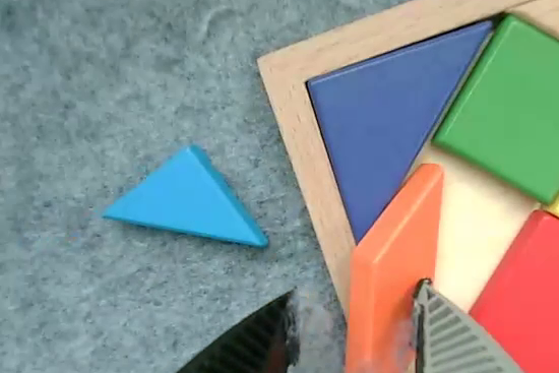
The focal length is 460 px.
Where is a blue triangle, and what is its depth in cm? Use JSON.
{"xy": [184, 196], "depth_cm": 12.7}
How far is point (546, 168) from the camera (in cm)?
12.0
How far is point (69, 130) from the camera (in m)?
0.134
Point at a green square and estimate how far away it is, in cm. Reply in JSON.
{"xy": [534, 104], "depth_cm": 11.6}
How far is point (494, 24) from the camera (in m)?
0.115
